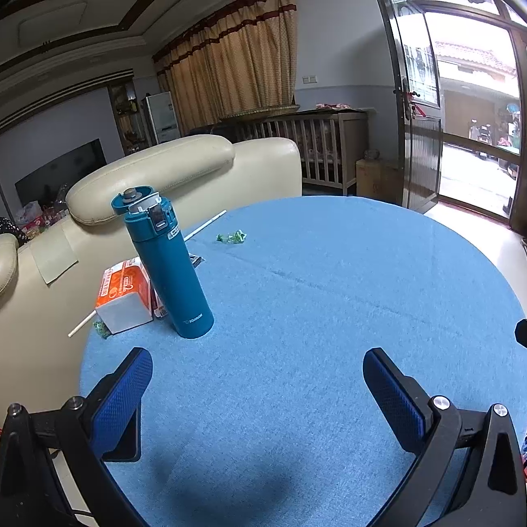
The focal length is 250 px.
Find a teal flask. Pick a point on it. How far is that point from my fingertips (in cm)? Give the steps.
Where the fingertips would meet: at (254, 342), depth: about 13.1 cm
Teal flask: at (171, 271), depth: about 30.5 cm
Ahead = object depth - fingertip depth = 30.5 - 13.1 = 17.4 cm
Right of the fingertips: about -10.7 cm
Down from the fingertips: about -4.3 cm
Distance = sqrt(ahead^2 + right^2 + down^2) = sqrt(17.4^2 + (-10.7)^2 + (-4.3)^2) = 20.9 cm
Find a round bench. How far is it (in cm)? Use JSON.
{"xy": [337, 308], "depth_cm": 37.4}
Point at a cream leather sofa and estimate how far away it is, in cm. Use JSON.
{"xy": [159, 170], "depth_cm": 57.6}
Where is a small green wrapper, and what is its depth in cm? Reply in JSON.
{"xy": [101, 329], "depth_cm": 40.7}
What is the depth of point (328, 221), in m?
0.603
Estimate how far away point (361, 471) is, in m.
0.181
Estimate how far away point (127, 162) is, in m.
0.549
